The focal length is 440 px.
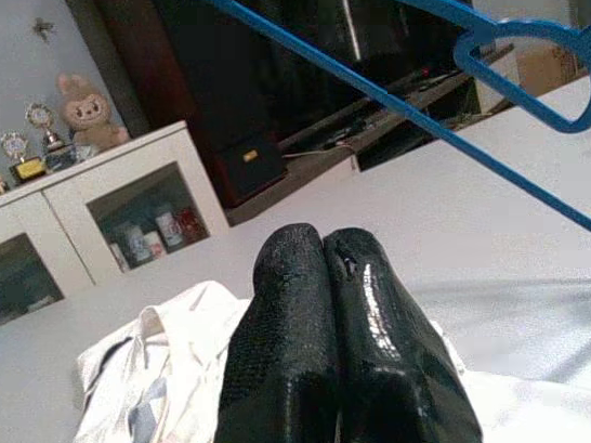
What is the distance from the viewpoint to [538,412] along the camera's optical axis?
221 millimetres

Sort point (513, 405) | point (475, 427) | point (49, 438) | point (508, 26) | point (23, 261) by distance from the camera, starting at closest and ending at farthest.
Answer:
point (475, 427) < point (508, 26) < point (513, 405) < point (49, 438) < point (23, 261)

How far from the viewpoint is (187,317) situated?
0.41 meters

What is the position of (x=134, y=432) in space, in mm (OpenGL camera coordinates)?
(-114, -150, -312)

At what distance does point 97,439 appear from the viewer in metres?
0.31

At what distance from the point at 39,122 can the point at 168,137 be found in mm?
364

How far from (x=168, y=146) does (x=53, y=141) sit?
0.34 meters

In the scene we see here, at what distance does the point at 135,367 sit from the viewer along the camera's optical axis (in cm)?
37.2

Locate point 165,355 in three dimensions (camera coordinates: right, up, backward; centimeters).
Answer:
(-11.3, -11.6, -38.1)

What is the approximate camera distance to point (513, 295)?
32.3 centimetres

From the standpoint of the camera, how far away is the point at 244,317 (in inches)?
2.83

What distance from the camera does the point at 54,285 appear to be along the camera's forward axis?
880mm

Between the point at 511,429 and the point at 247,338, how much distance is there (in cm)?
20.6

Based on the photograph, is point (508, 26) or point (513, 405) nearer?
point (508, 26)

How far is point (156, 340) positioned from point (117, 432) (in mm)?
92

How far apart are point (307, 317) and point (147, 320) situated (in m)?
0.37

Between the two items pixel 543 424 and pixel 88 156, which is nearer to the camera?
pixel 543 424

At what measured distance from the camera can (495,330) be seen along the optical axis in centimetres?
29.6

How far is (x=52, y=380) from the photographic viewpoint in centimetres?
46.2

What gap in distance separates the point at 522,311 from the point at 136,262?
2.984ft

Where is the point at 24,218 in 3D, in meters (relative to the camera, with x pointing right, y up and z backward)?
(-0.527, 0.007, -0.844)

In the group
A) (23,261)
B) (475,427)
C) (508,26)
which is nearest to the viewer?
(475,427)
